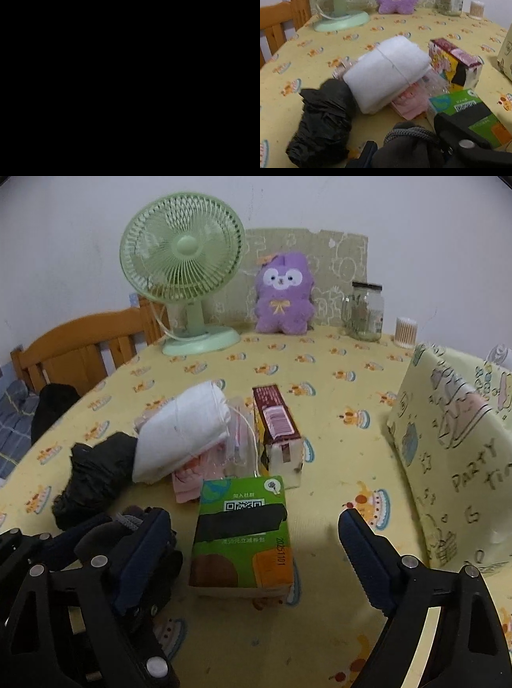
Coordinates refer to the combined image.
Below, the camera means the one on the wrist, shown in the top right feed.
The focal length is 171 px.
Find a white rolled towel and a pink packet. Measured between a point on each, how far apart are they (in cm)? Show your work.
White rolled towel: at (388, 71), depth ~ 16.9 cm
Pink packet: at (410, 102), depth ~ 17.7 cm
Difference in the image plane ~ 3.8 cm
Depth difference = 17.7 - 16.9 = 0.8 cm
Straight-line distance = sqrt(difference in the image plane**2 + depth difference**2) = sqrt(3.8**2 + 0.8**2) = 3.9 cm
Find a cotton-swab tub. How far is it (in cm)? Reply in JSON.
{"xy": [477, 10], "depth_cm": 53.5}
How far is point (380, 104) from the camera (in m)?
0.166
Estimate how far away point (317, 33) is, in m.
0.380
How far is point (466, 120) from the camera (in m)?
0.138
